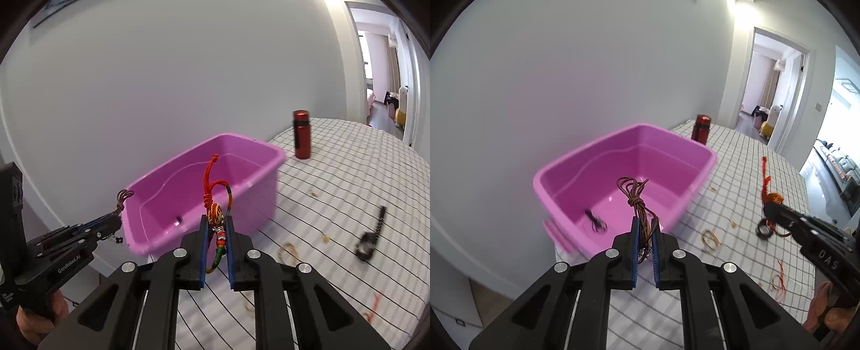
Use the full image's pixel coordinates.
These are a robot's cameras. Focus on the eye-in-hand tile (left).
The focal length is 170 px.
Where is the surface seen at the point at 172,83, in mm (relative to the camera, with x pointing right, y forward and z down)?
(-132, 428, -308)

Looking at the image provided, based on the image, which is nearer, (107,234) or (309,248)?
(107,234)

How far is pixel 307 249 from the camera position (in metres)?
0.324

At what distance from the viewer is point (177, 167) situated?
0.456 m

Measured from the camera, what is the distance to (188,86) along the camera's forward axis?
0.461 m

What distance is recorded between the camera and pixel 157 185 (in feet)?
1.447

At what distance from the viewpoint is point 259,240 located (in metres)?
0.387

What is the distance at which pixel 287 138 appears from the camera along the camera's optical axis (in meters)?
0.739

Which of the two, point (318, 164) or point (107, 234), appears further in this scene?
point (318, 164)

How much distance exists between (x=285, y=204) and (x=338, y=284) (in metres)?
0.276

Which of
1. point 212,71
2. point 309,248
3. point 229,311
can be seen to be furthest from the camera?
point 212,71

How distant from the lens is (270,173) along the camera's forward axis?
296 mm

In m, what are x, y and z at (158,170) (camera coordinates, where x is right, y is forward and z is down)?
(-0.155, 0.430, -0.036)

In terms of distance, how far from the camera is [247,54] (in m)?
0.511

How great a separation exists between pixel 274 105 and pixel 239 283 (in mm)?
811

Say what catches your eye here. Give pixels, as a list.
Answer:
- red beaded bracelet (215, 209)

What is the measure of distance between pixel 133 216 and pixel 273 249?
335mm

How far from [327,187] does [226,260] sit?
37.9 cm
